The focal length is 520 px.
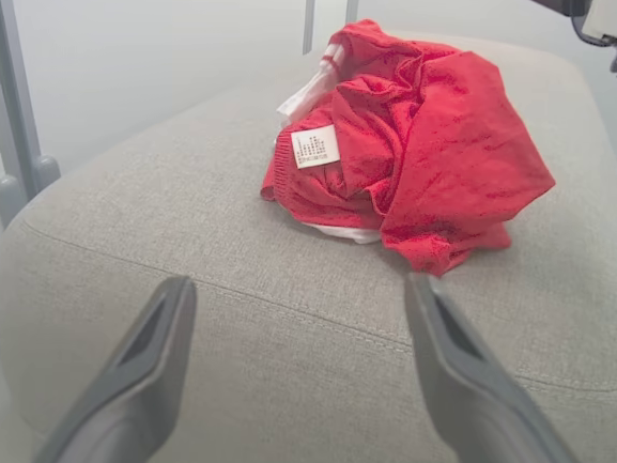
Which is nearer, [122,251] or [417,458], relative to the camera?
[417,458]

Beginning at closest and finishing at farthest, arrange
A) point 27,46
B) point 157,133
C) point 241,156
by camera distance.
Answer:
point 241,156 < point 157,133 < point 27,46

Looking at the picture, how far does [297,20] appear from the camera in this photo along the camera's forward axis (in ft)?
5.25

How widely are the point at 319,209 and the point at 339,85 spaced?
8.9 centimetres

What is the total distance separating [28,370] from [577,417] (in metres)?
0.43

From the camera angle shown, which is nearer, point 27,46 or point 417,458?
point 417,458

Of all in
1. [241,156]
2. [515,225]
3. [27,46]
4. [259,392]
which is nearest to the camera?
[259,392]

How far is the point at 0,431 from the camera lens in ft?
2.10

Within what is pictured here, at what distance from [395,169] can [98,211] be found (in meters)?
0.24

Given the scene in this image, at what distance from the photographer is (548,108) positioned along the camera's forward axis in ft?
2.28

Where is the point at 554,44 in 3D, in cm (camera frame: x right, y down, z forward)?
(65.1, -49.5, 138.3)

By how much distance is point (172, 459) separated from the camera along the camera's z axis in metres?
0.42

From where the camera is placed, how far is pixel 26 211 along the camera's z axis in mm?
461

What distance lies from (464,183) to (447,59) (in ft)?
0.29

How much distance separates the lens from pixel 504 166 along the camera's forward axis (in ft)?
1.13

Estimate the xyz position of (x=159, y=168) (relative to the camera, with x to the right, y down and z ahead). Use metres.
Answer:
(-0.134, -0.057, 0.479)

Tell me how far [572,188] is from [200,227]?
0.34 meters

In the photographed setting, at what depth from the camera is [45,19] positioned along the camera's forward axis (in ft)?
2.40

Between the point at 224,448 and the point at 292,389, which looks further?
the point at 224,448

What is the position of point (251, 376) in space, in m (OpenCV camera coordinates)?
(-0.039, 0.101, 0.359)

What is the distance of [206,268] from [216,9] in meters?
0.91

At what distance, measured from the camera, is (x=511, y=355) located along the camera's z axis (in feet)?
1.06

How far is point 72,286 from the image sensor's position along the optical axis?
0.41 m
